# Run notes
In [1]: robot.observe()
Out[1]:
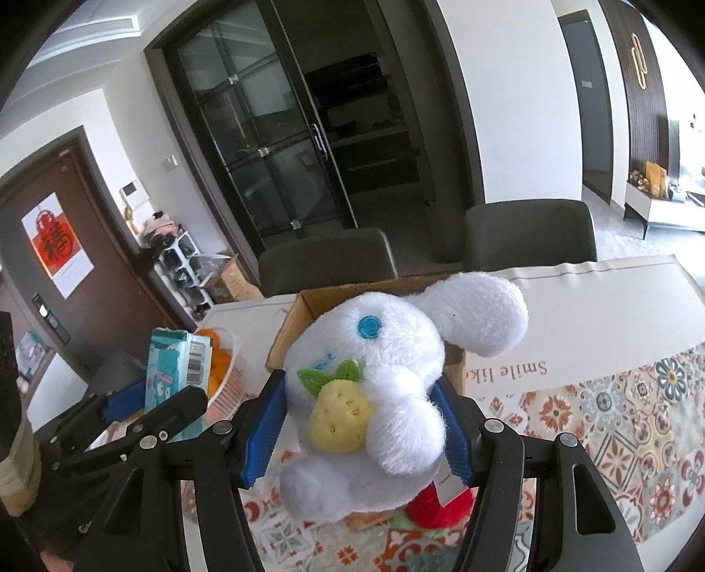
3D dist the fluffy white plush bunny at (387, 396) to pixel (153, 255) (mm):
1995
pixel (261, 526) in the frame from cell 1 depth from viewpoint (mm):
281
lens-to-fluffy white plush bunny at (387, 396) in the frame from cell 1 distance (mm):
77
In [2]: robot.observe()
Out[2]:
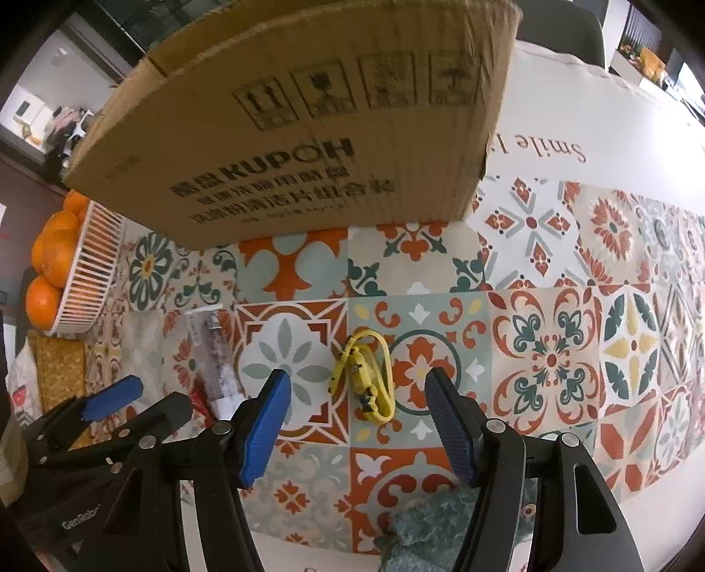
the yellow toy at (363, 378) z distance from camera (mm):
146
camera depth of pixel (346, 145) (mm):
99
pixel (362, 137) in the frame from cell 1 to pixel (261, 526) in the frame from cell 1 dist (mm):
3259
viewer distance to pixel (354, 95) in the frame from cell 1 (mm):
2558
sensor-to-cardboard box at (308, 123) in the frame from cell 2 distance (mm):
85
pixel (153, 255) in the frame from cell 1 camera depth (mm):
1460
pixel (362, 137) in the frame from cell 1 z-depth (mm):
2673
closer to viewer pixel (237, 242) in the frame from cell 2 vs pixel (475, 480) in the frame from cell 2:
pixel (475, 480) in the frame from cell 2
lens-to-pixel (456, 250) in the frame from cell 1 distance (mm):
1705
